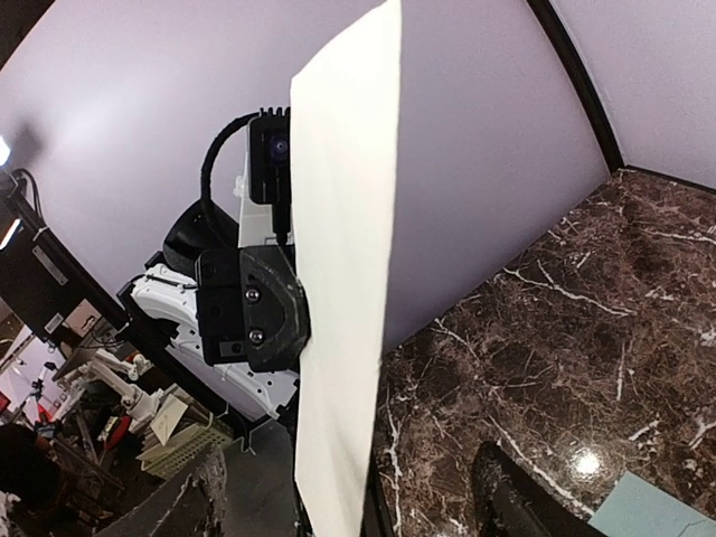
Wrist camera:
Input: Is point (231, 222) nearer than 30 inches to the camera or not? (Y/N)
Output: Y
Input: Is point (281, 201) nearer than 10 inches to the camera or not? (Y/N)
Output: Y
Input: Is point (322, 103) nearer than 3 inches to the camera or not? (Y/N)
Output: N
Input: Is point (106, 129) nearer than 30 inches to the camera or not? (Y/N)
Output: Y
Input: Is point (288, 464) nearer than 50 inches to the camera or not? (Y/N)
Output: Y
